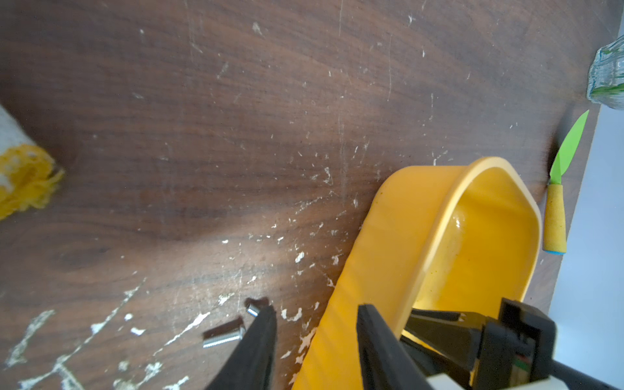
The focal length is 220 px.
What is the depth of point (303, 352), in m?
0.17
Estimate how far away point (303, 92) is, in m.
0.13
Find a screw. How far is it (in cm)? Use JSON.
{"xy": [217, 342], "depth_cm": 13.2}
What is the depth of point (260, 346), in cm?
7.0
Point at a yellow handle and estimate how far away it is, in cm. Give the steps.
Location: (555, 245)
Edges: (555, 184), (555, 253)
Size in pixels = 253 − 184 = 69 px
Actual size ≈ 10.2 cm
Distance from the camera = focal length × actual size ÷ size in pixels = 220 × 10.2 ÷ 69 = 32.5 cm
